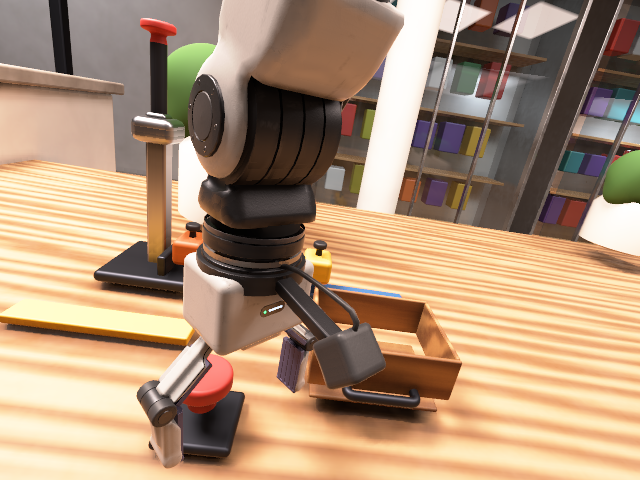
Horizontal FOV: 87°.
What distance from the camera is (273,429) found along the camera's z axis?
0.332 meters

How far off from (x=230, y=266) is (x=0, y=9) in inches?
225.20

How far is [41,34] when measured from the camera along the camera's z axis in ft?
12.855

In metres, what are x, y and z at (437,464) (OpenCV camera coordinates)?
(0.112, 0.214, 0.325)

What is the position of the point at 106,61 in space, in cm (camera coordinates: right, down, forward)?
(-252.3, -211.0, 401.5)

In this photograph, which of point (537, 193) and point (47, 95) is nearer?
point (47, 95)

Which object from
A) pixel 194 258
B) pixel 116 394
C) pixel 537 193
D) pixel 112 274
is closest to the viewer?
pixel 194 258

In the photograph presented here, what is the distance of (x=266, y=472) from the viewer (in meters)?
0.292

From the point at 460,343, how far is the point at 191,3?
4.643 meters

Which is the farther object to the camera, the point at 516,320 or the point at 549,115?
the point at 549,115

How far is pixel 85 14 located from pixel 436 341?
5.189 metres

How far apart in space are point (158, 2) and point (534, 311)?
15.658 feet

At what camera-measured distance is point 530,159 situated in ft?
9.323

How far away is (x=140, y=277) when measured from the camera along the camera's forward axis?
0.507 meters

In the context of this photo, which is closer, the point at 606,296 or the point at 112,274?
the point at 112,274

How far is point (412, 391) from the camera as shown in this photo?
1.129 ft

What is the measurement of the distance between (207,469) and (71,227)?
62.5 cm

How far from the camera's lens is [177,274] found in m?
0.530

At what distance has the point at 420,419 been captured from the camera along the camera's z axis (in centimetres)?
37.2

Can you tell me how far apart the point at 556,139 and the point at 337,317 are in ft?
10.765

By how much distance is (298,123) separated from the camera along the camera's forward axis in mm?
168

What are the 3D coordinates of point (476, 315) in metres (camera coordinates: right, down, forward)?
(0.284, 0.137, 0.616)

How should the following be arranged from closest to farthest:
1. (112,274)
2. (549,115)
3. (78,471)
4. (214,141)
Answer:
(214,141) → (78,471) → (112,274) → (549,115)
